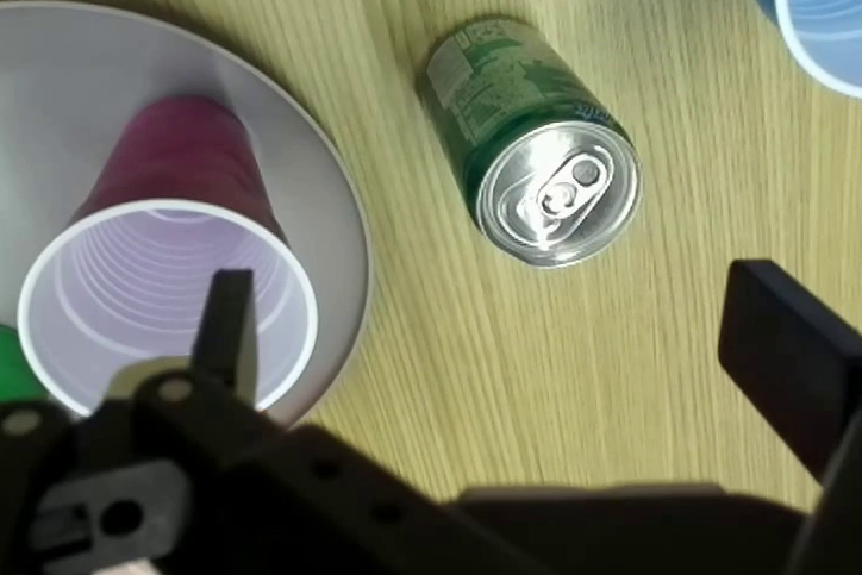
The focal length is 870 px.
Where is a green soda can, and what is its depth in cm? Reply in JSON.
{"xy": [503, 87], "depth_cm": 29.6}
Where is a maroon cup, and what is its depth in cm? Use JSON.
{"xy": [176, 163], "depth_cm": 28.9}
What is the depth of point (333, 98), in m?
0.37
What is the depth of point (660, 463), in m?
0.50
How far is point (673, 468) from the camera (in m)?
0.50
